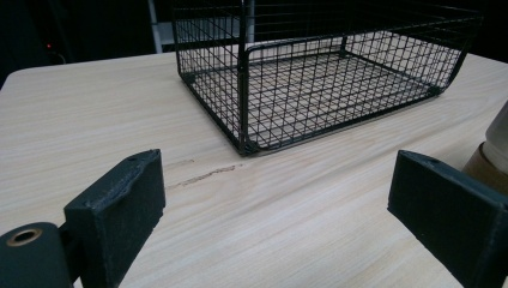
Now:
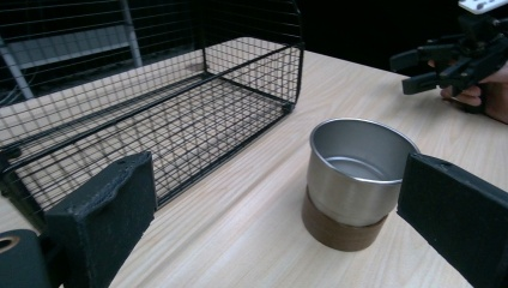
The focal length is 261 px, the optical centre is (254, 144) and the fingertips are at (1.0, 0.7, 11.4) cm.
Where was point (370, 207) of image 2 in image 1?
out of view
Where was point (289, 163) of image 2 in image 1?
[440, 137]
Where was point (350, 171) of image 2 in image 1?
out of view
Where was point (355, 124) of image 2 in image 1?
out of view
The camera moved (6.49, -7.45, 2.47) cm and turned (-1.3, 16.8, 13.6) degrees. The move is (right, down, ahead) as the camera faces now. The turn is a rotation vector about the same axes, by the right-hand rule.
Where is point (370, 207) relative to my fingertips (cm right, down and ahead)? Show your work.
Match in image 1: out of view, so can't triangulate
Depth by eye ~ 17.4 cm
Right of the camera = (x - centre x) * depth / focal length = (370 - 254) * 17.4 / 261 = 7.7 cm
Down from the camera = (y - centre y) * depth / focal length = (207 - 144) * 17.4 / 261 = 4.2 cm
Offset = (right, down, depth) - fingertips = (7.7, 4.2, 17.4) - (1.0, 0.7, 11.4) = (6.7, 3.5, 6.0) cm
Would closing now pinch that exact spot? no
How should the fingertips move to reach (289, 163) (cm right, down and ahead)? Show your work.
Match in image 1: (440, 137)
Lens distortion: small
Corrected for the turn = (440, 137) rotated by (1.3, -16.8, -13.6) degrees = (337, 103)
Parallax in y = 103 - 163 = -60 px
Pixels from centre = 103 - 144 = -41 px
Depth = (focal length * move down - pixels from centre * move ahead) / parallax = (261 * (-7.45) - (-41) * 2.47) / (-60) = (-1944.45 - (-101.27)) / (-60) = -1843.18 / (-60) = 30.7 cm
Right of the camera = (x - centre x) * depth / focal length = (289 - 254) * 30.7 / 261 = 4.1 cm
Down from the camera = (y - centre y) * depth / focal length = (163 - 144) * 30.7 / 261 = 2.2 cm
Offset = (right, down, depth) - fingertips = (4.1, 2.2, 30.7) - (1.0, 0.7, 11.4) = (3.1, 1.5, 19.3) cm
Would closing now pinch that exact spot? no
